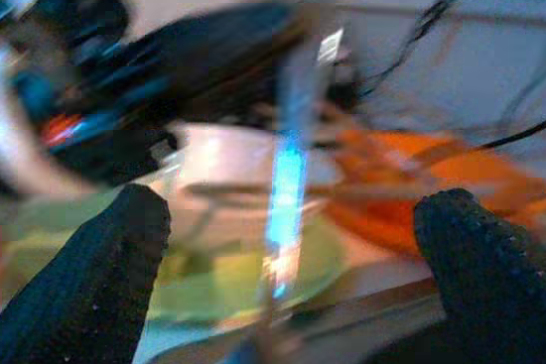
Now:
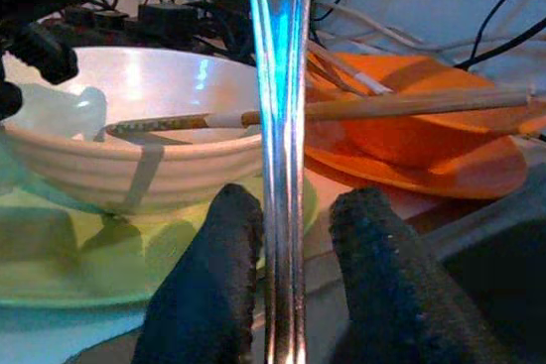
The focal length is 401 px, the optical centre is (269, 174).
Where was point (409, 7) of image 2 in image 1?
[443, 91]
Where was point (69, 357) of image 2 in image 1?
[158, 355]
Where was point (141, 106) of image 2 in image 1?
[211, 173]
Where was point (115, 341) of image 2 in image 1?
[189, 347]
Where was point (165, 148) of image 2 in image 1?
[235, 212]
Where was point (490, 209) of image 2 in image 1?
hidden
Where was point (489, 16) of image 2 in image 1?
[513, 104]
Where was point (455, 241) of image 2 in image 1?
hidden
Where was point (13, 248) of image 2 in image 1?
hidden
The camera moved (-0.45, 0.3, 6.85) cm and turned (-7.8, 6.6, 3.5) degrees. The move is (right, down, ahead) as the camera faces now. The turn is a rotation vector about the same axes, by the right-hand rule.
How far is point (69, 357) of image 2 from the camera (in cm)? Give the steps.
In image 1: (158, 355)
Lens distortion: small
Corrected for the turn = (158, 355) rotated by (7.8, -6.6, -3.5) degrees = (123, 306)
Shift in x = 123 - 69 = 54 px
Pixels from centre = 123 - 269 = -146 px
Depth = (focal length × move right - pixels from centre × move ahead) / shift = (401 × (-0.45) - (-146) × 6.85) / 54 = (-180.45 - (-1000.1)) / 54 = 819.65 / 54 = 15.2 cm
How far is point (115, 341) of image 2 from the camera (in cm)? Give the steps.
In image 1: (189, 347)
Lens distortion: small
Corrected for the turn = (189, 347) rotated by (7.8, -6.6, -3.5) degrees = (154, 295)
Shift in y = 295 - 341 = -46 px
Pixels from centre = 295 - 174 = 121 px
Depth = (focal length × move down - pixels from centre × move ahead) / shift = (401 × 0.3 - 121 × 6.85) / (-46) = (120.3 - 828.85) / (-46) = -708.55 / (-46) = 15.4 cm
